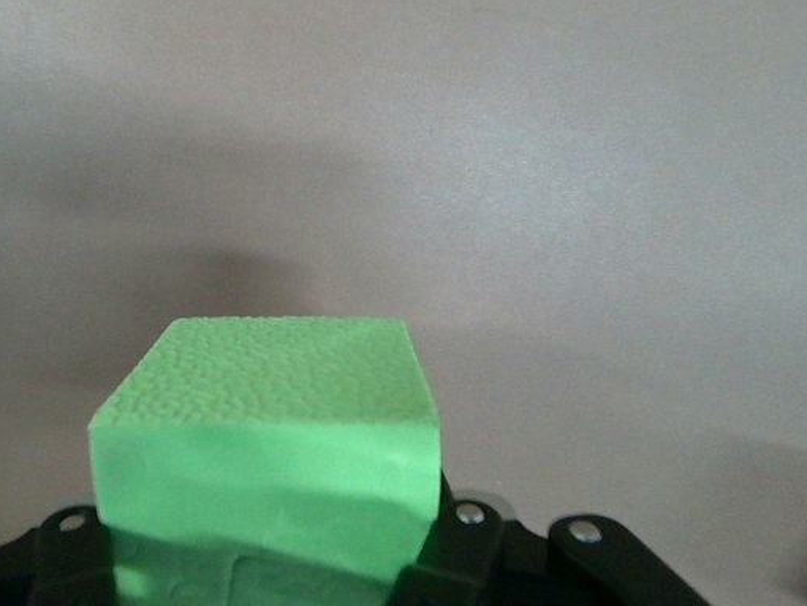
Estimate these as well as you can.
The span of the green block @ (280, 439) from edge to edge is 60 mm.
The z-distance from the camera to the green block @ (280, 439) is 105 mm.
